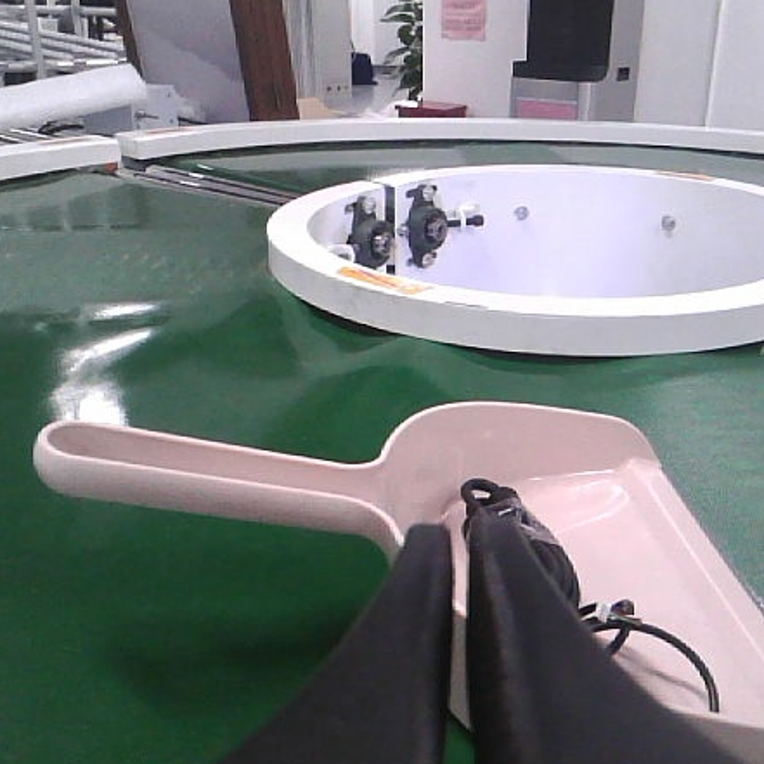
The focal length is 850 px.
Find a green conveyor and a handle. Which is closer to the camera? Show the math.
Green conveyor: pixel (111, 643), depth: about 34.8 cm
Handle: pixel (116, 463), depth: about 30.5 cm
Depths: 30.5 < 34.8
Answer: handle
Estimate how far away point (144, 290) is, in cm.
76.7
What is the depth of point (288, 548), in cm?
40.9
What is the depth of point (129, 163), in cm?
134.6
